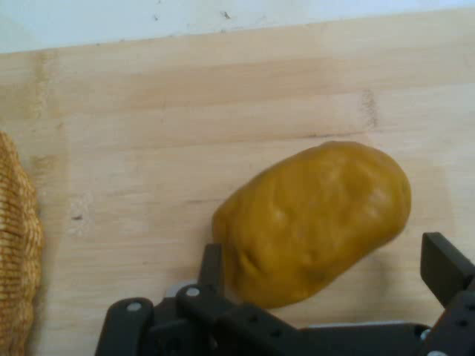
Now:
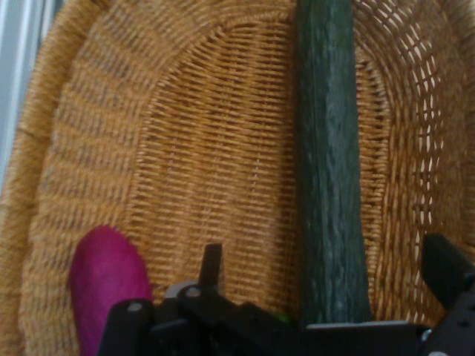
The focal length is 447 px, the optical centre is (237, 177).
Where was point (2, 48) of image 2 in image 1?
out of view
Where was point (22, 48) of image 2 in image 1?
out of view
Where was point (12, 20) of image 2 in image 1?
out of view
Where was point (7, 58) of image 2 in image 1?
out of view
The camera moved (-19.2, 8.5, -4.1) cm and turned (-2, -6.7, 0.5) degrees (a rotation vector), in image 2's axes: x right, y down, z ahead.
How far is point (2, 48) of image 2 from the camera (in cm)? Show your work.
In image 1: out of view, so can't triangulate
Depth: about 36.7 cm
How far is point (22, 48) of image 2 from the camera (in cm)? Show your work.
In image 1: out of view, so can't triangulate
Depth: about 36.7 cm
